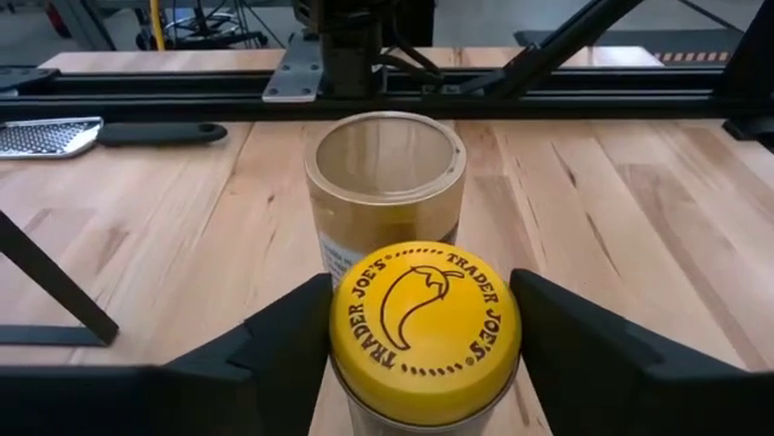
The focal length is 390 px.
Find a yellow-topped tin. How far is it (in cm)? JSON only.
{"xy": [426, 322], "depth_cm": 9.4}
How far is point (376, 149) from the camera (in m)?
0.156
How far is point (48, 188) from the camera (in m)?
0.325
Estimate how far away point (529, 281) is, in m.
0.094
